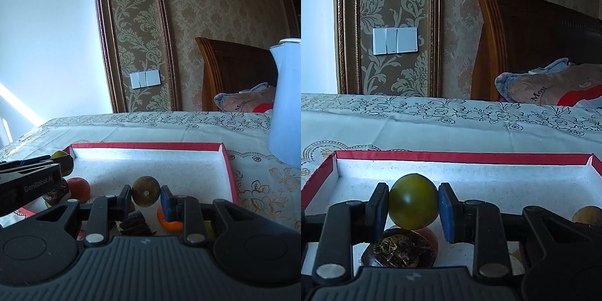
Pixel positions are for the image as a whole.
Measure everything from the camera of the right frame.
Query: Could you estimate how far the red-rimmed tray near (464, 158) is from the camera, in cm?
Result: ~31.0 centimetres
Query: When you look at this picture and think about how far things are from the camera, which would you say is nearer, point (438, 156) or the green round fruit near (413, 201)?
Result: The green round fruit near (413, 201)
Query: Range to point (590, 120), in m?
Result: ~0.542 metres
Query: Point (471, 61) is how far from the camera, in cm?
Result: ~122.8 centimetres
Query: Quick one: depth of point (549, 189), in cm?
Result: ~30.9 centimetres
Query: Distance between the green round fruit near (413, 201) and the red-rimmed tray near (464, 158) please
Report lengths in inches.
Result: ~6.6 inches
